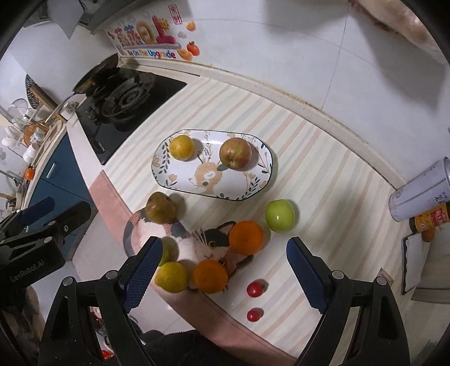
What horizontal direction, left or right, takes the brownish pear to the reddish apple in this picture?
right
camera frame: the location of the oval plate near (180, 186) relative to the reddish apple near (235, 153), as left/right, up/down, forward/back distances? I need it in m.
left by 0.117, down by 0.060 and forward by 0.048
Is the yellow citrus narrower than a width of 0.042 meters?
No.
